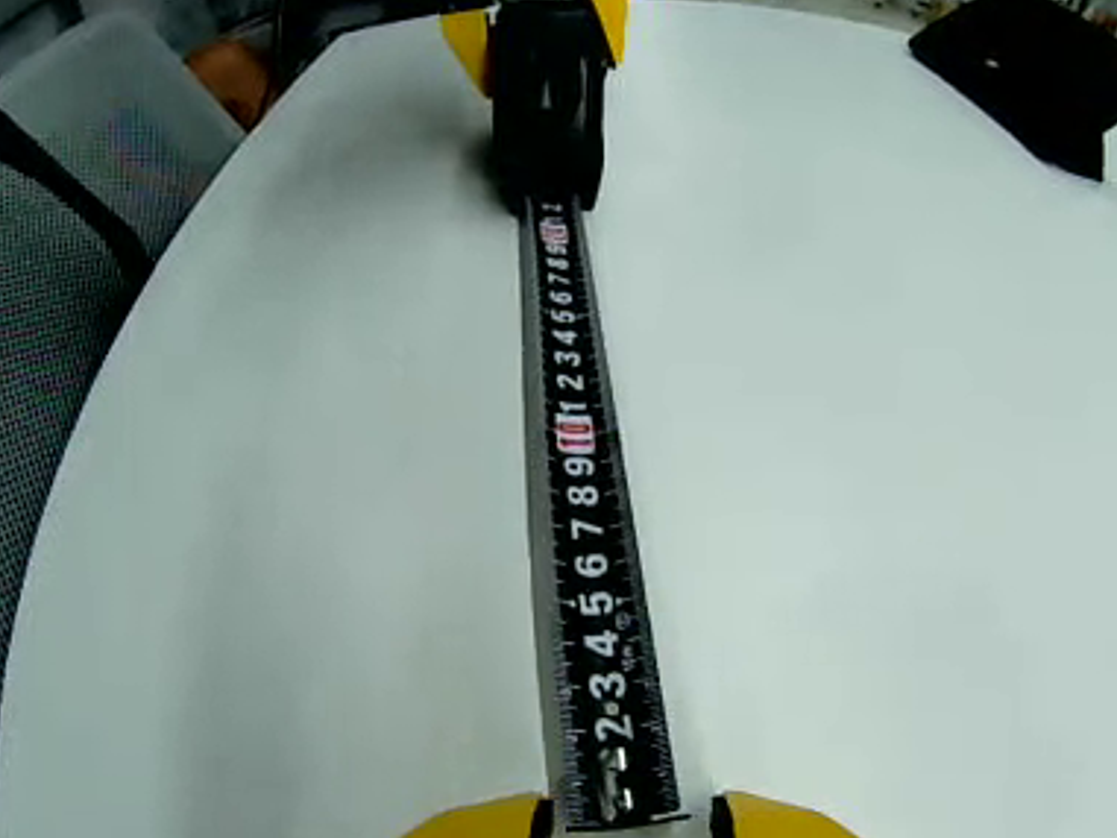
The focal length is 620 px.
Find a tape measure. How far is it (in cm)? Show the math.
Location: (587, 578)
Edge pixels: (535, 521), (628, 506)
Apparent span = sqrt((628 - 535)^2 + (521 - 506)^2) = 94 px
Actual span ≈ 2.5 cm
Depth = focal length * actual span / apparent span = 620 * 2.5 / 94 = 16.5 cm
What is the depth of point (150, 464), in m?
0.173
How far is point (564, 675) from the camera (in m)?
0.136
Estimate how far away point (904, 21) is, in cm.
267.5
